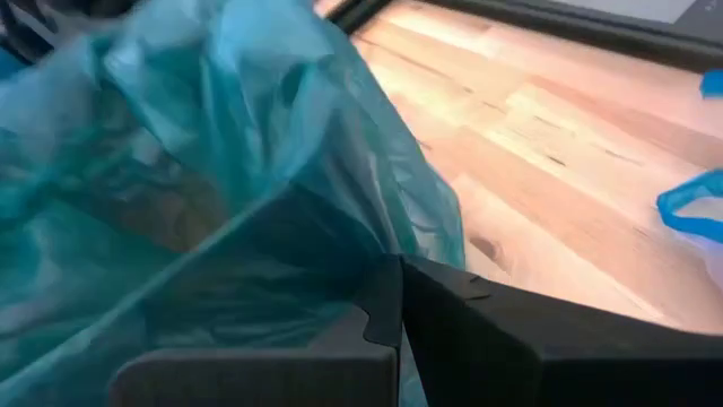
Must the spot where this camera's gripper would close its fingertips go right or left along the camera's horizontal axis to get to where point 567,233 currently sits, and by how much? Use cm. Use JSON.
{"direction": "right", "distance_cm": 14.4}

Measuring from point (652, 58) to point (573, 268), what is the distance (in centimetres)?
21.6

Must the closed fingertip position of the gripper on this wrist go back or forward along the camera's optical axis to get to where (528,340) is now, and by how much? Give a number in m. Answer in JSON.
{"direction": "back", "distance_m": 0.065}

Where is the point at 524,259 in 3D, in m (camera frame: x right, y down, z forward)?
(0.124, 0.041, 0.276)

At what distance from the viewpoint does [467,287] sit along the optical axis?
0.244 ft

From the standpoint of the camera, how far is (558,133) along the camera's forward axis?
1.062 feet

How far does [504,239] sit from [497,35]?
0.891 feet

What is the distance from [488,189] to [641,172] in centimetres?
11.1

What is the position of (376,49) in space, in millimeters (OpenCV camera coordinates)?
(22, -228, 531)

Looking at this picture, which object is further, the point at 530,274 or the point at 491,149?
the point at 491,149

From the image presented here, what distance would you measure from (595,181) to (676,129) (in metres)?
0.07

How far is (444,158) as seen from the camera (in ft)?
1.20

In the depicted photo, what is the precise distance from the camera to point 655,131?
28.7 centimetres

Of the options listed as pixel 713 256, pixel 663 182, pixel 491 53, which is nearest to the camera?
pixel 713 256

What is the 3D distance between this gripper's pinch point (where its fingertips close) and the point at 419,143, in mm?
301

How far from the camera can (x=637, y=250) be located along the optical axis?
247 mm

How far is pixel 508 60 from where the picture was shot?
1.318 feet

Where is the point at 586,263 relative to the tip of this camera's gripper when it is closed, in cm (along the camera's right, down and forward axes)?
(14.8, 2.3, 14.6)

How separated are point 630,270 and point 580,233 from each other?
4.0cm

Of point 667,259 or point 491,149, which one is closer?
point 667,259

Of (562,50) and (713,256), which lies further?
(562,50)

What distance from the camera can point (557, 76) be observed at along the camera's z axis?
360 mm

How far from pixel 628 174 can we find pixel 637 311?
0.11 meters

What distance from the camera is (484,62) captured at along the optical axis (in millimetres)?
417

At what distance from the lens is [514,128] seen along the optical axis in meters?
0.35

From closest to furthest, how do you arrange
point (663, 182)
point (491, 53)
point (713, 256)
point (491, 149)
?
point (713, 256) < point (663, 182) < point (491, 149) < point (491, 53)

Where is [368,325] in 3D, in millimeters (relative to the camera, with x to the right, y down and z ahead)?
(1, 21, 66)
